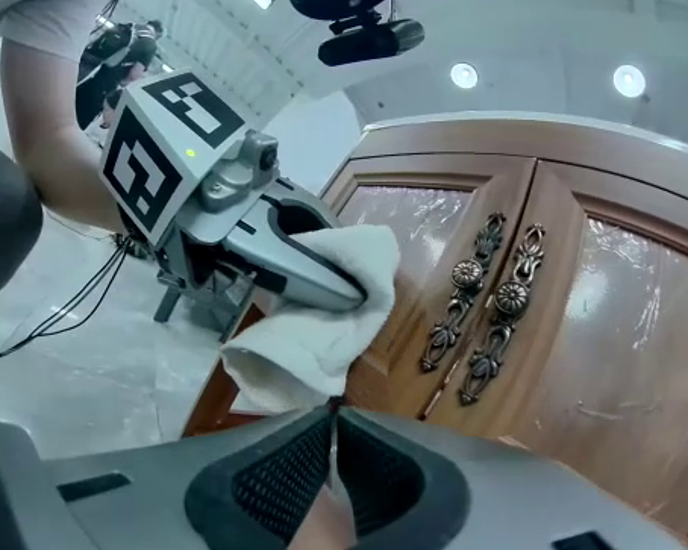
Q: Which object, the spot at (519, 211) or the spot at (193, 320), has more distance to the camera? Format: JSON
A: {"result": "spot at (193, 320)"}
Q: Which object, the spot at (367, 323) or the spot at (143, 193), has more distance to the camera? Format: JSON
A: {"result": "spot at (367, 323)"}
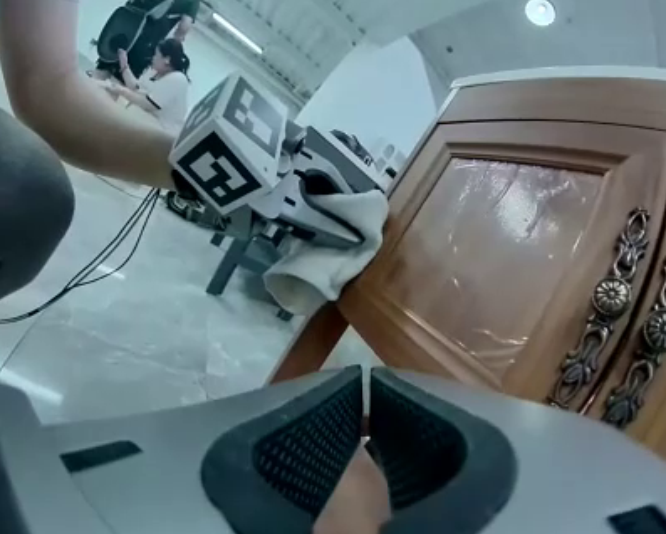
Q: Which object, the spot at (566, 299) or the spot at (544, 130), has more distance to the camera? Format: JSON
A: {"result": "spot at (544, 130)"}
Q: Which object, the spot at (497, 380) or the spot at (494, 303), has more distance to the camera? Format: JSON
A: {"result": "spot at (494, 303)"}
